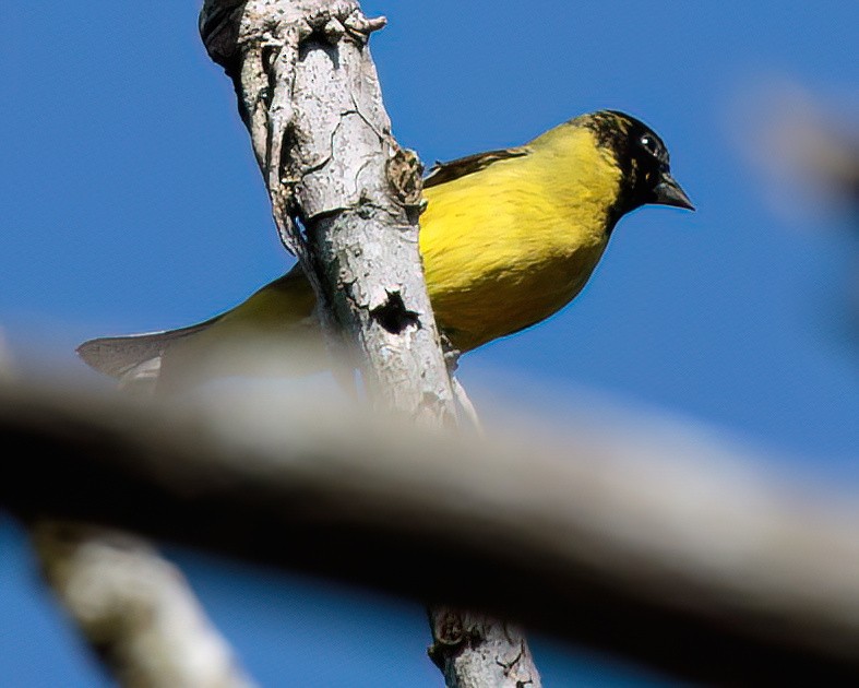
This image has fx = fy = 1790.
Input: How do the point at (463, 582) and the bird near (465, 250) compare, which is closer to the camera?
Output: The point at (463, 582), by the look of it.
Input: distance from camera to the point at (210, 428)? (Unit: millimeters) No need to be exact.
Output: Estimated at 134 millimeters.
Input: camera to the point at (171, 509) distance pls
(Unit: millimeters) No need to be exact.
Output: 134 millimeters, roughly.
